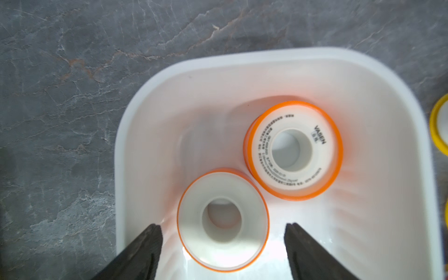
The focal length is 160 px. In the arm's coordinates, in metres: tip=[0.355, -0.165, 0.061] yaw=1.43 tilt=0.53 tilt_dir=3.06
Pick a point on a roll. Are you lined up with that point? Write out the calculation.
Roll: pixel (222, 189)
Where the gripper would land: (224, 210)
Gap right in the picture ≈ -0.001 m
Gap up in the picture ≈ 0.018 m
Picture right, in the arm's axes = (cos(yaw), sin(yaw)) = (cos(1.43), sin(1.43)) = (0.140, 0.990)
Picture up, in the arm's axes = (-sin(yaw), cos(yaw)) = (-0.990, 0.140)
Move = gap right × picture right + gap up × picture up = -0.001 × (0.140, 0.990) + 0.018 × (-0.990, 0.140) = (-0.018, 0.002) m
Goal = tip + move = (0.355, -0.165) + (-0.018, 0.002) = (0.337, -0.163) m
Length of the move = √((-0.018)² + 0.002²) = 0.018 m
Lined up (within 0.02 m)? 0.018 < 0.02, so yes
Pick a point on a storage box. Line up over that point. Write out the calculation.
Storage box: pixel (242, 60)
Where the gripper would land: (224, 210)
Gap right in the picture ≈ 0.012 m
Gap up in the picture ≈ 0.092 m
Picture right, in the arm's axes = (cos(yaw), sin(yaw)) = (cos(1.43), sin(1.43)) = (0.140, 0.990)
Picture up, in the arm's axes = (-sin(yaw), cos(yaw)) = (-0.990, 0.140)
Move = gap right × picture right + gap up × picture up = 0.012 × (0.140, 0.990) + 0.092 × (-0.990, 0.140) = (-0.089, 0.025) m
Goal = tip + move = (0.355, -0.165) + (-0.089, 0.025) = (0.266, -0.140) m
Length of the move = √((-0.089)² + 0.025²) = 0.092 m
Lined up already (within 0.02 m)? 0.092 ≥ 0.02, so no
